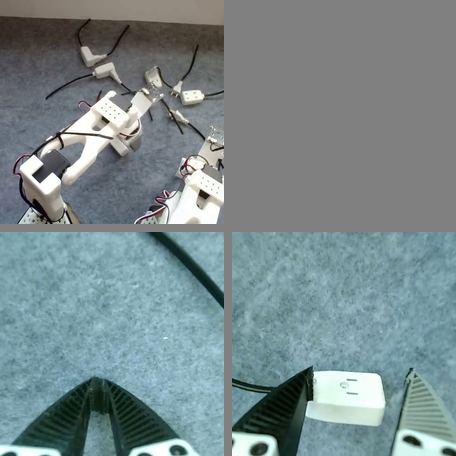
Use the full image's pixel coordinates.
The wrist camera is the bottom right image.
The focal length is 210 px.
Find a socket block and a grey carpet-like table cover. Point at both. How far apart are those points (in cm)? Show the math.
Socket block: pixel (345, 397), depth ≈ 12.7 cm
Grey carpet-like table cover: pixel (315, 288), depth ≈ 13.0 cm
Gap across the image ≈ 6.9 cm
Depth gap = 13.0 - 12.7 = 0.3 cm
Straight-line distance = √(gap across the image² + depth gap²) = √(6.9² + 0.3²) = 6.9 cm
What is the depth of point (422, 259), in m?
0.122
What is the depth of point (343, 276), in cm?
12.7
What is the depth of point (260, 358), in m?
0.148
